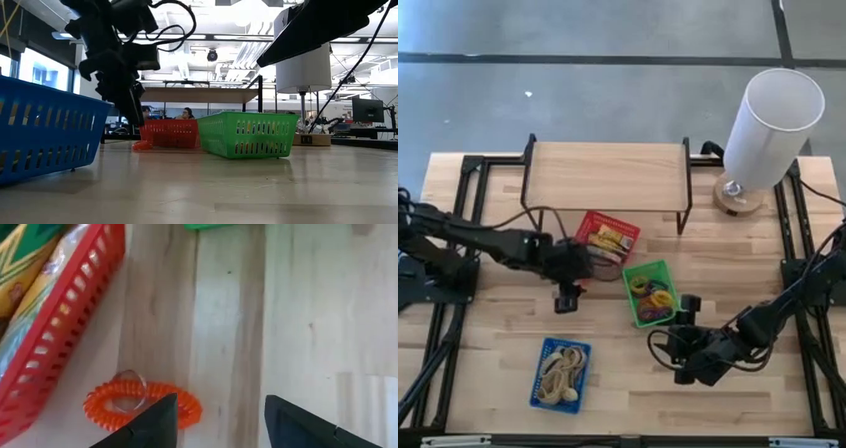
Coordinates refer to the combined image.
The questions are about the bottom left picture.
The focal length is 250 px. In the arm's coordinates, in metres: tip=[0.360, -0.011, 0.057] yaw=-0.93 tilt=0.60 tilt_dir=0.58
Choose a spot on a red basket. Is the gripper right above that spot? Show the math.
Red basket: pixel (50, 341)
Going straight down, the gripper lands at: (212, 415)
Error right in the image ≈ -0.078 m
Error up in the image ≈ 0.031 m
Image right, in the arm's axes = (cos(yaw), sin(yaw)) = (cos(-0.93), sin(-0.93)) = (0.598, -0.802)
Image up, in the arm's axes = (-sin(yaw), cos(yaw)) = (0.802, 0.598)
Move = error right × image right + error up × image up = -0.078 × (0.598, -0.802) + 0.031 × (0.802, 0.598) = (-0.022, 0.081) m
Target = tip + move = (0.360, -0.011) + (-0.022, 0.081) = (0.338, 0.070) m
Distance to move = √((-0.022)² + 0.081²) = 0.084 m
Lined up (within 0.02 m)? 0.084 ≥ 0.02, so no
